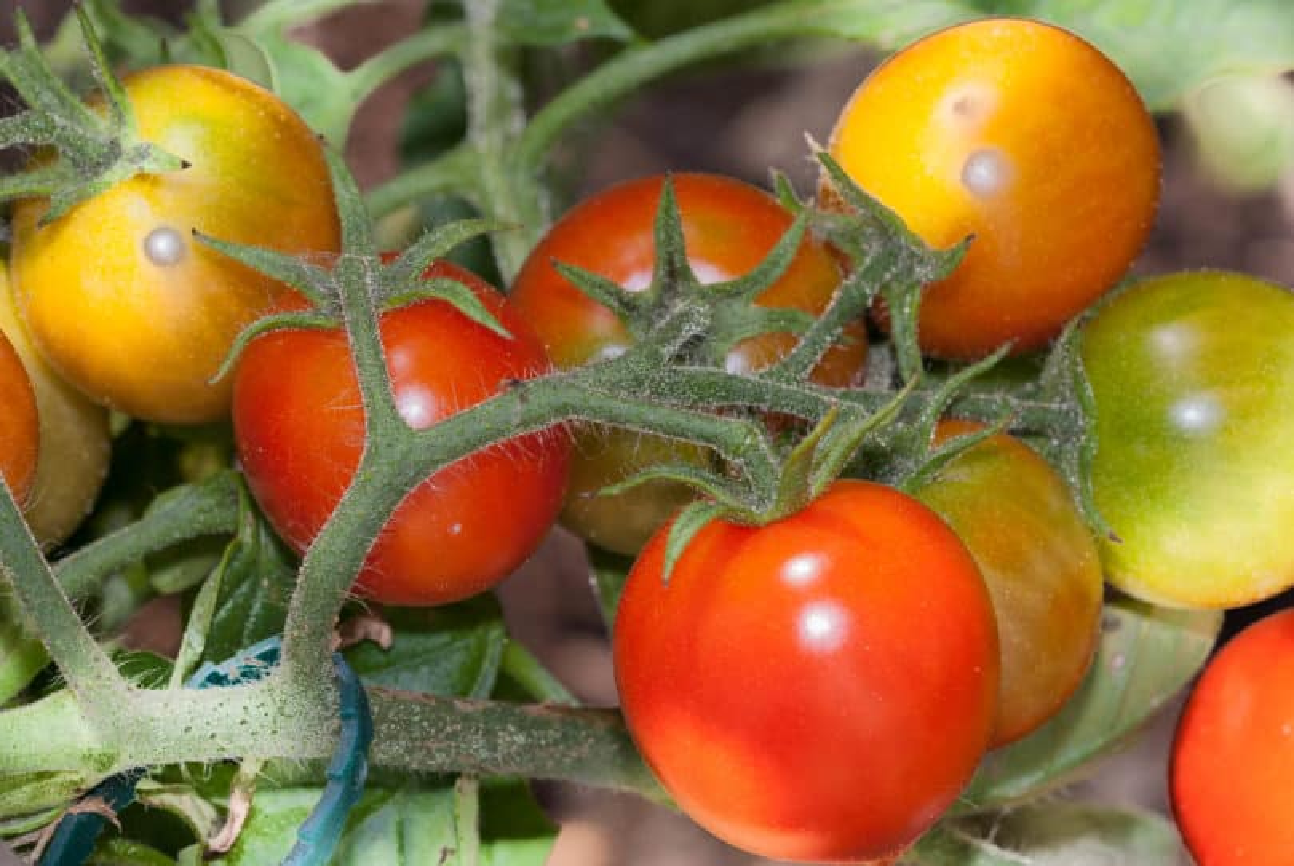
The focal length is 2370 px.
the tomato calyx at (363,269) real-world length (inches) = 0.9
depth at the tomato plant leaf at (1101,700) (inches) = 8.9
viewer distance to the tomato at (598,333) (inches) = 7.8
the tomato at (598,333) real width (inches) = 1.2
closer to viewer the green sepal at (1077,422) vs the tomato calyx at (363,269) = tomato calyx
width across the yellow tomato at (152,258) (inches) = 1.1
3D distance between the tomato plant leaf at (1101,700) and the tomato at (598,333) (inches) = 2.6
